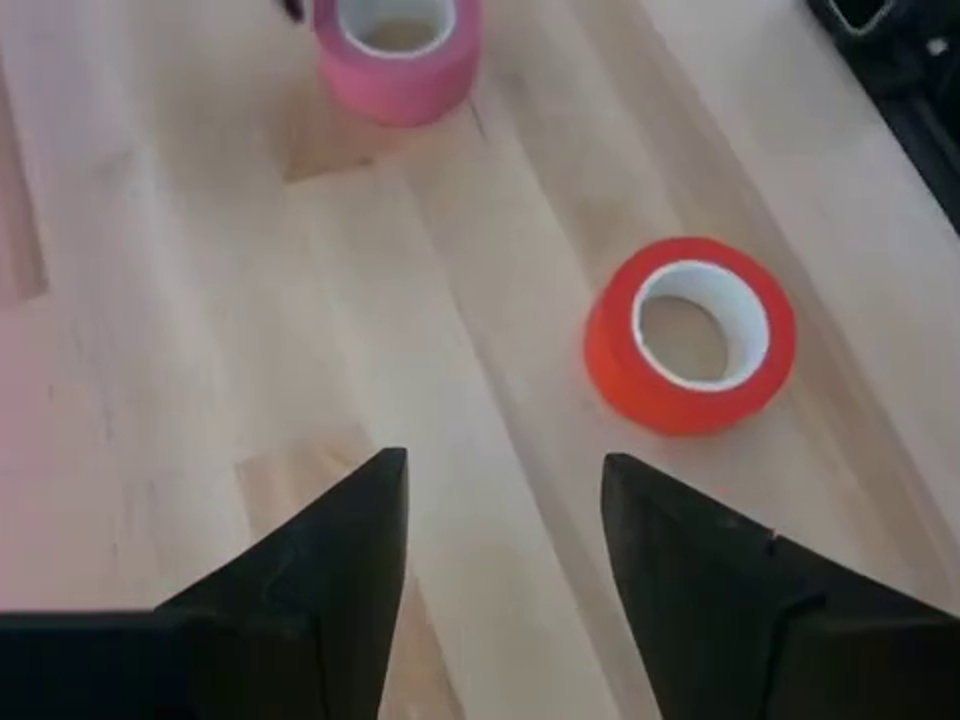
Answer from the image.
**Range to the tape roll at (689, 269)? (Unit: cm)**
20.7 centimeters

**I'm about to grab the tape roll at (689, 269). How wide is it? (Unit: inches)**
2.4 inches

